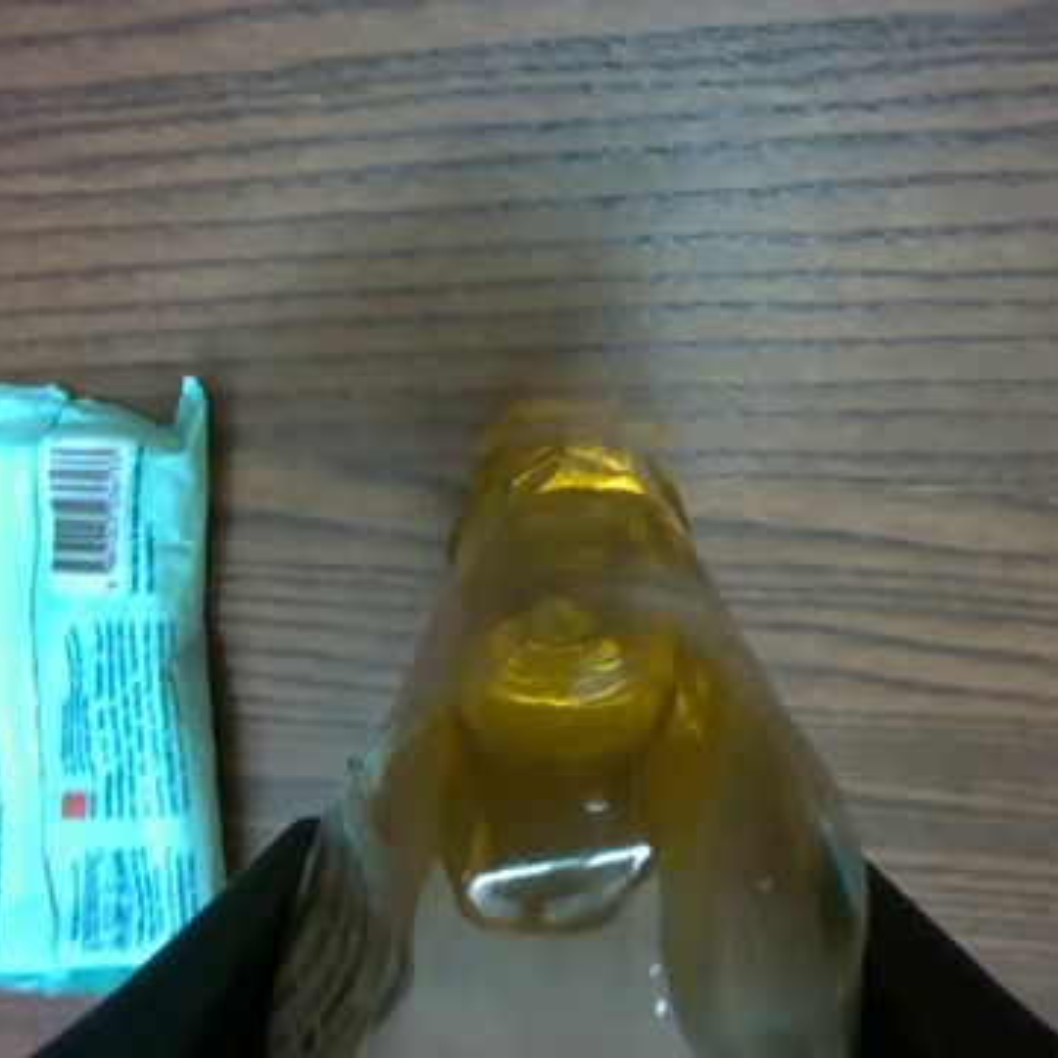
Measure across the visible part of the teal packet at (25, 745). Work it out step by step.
True size ≈ 12.1 cm
Endpoints: (14, 385), (33, 988)
Size in pixels = √((33 - 14)² + (988 - 385)²) = 603 px
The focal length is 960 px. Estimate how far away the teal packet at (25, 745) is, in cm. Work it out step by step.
Depth = focal length · true size / size in pixels = 960 · 12.1 / 603 = 19.3 cm
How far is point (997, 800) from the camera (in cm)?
22.3
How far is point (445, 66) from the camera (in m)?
0.187
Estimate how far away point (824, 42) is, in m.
0.190
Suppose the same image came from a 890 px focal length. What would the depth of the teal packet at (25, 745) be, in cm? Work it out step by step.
Depth = focal length · true size / size in pixels = 890 · 12.1 / 603 = 17.9 cm
